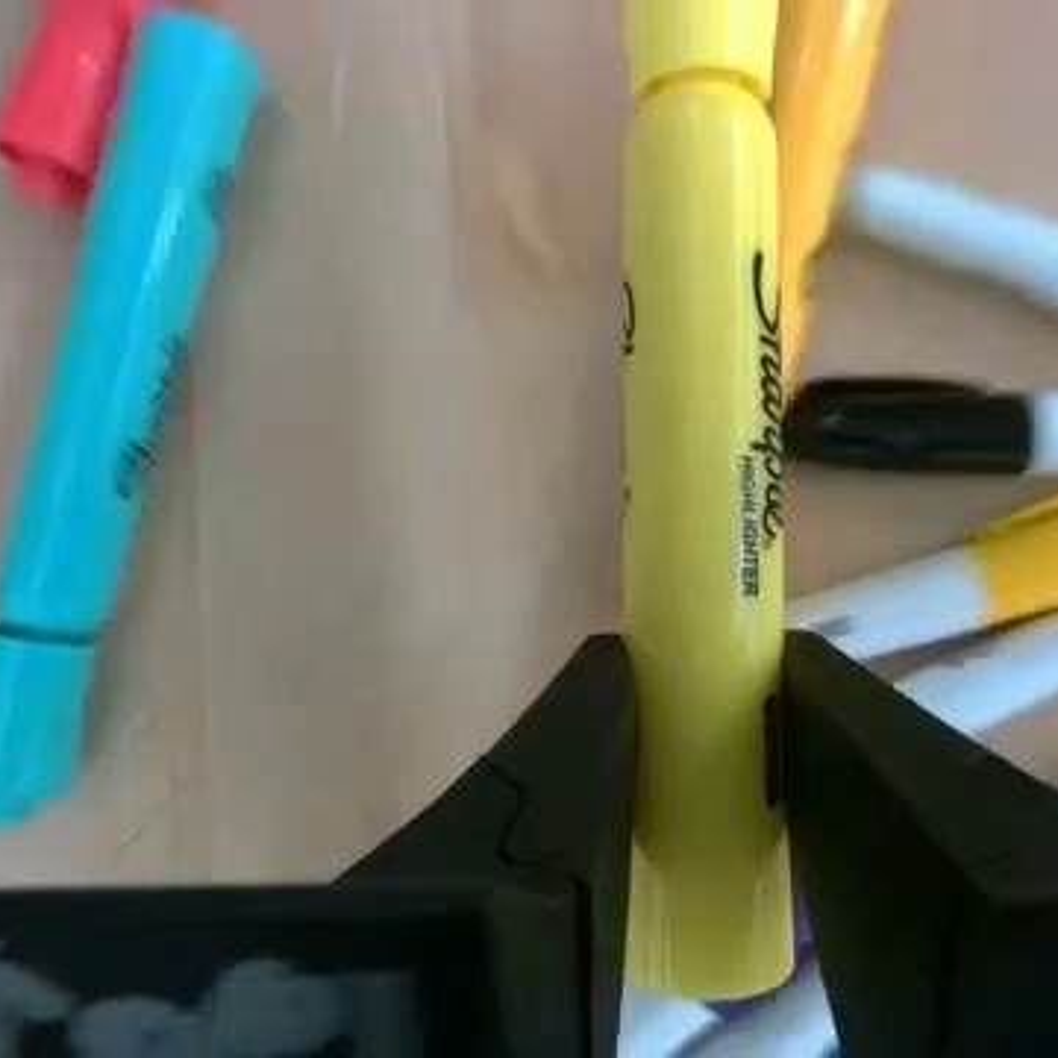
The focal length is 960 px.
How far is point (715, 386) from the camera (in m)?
0.10
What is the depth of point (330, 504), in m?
0.15
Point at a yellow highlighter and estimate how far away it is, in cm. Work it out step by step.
Location: (703, 371)
Opposite edges: (626, 500), (782, 498)
Span in pixels = sqrt((782 - 626)^2 + (500 - 498)^2) = 156 px
Physical span: about 1.6 cm
Distance from the camera = focal length * physical span / span in pixels = 960 * 1.6 / 156 = 9.8 cm
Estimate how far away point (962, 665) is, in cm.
14.0
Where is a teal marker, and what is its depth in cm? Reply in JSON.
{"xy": [195, 77], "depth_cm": 14.2}
